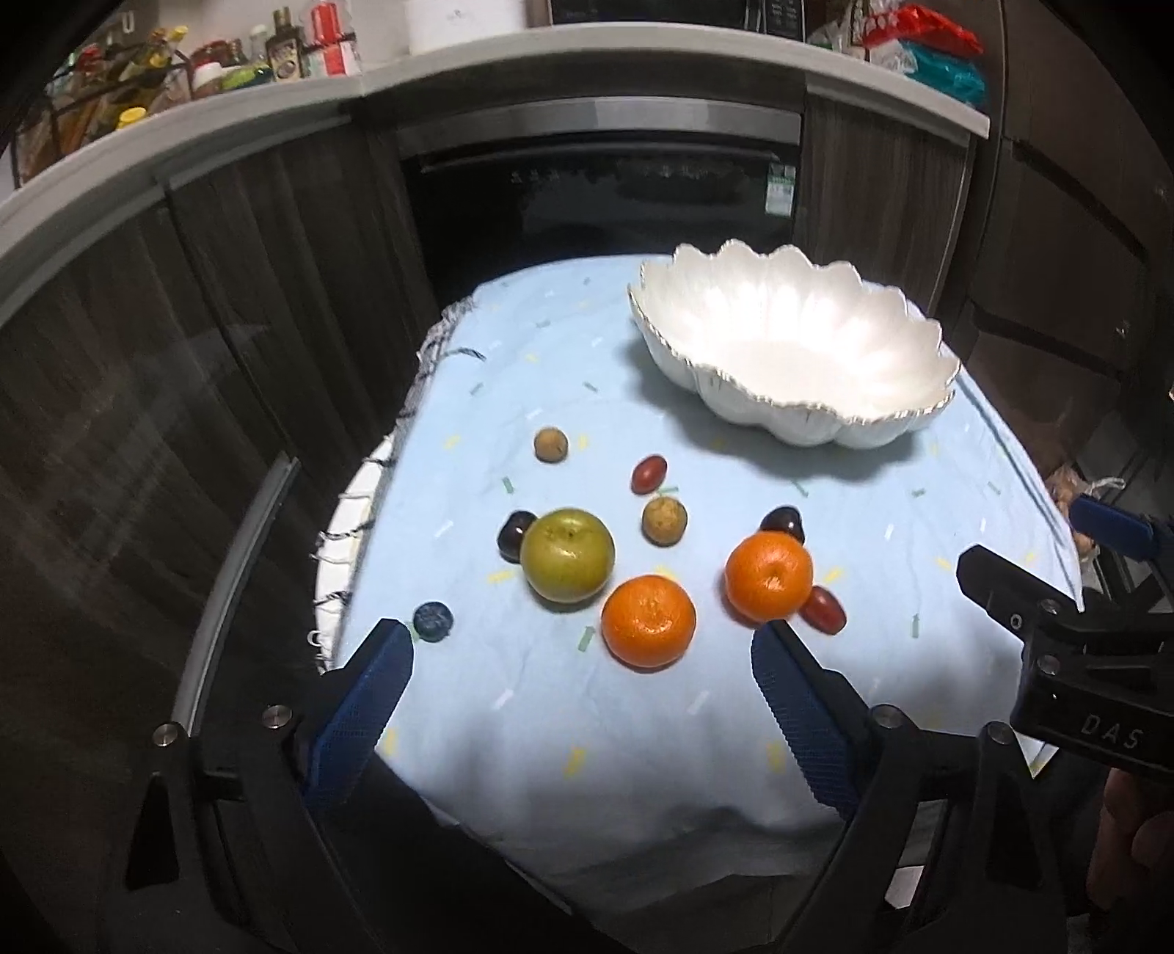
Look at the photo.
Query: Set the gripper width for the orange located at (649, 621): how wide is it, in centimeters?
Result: Looks like 4.4 centimeters.
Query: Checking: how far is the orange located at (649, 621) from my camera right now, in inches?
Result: About 7.6 inches from the camera.
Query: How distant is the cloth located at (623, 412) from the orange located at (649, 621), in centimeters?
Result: Estimated: 18.2 centimeters.
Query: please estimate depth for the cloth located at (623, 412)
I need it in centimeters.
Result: The cloth located at (623, 412) sits about 33.1 centimeters away.
